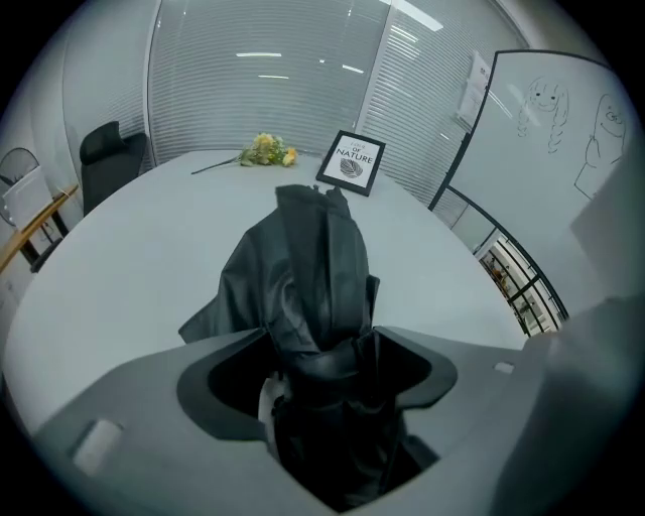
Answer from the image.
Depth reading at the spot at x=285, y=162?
431 millimeters
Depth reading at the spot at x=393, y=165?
726 millimeters
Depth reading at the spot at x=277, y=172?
389 millimeters
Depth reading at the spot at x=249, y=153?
384 millimeters
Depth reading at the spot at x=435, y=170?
742 millimeters
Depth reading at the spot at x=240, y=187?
285 millimeters
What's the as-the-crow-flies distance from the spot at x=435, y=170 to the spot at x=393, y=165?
317 millimeters
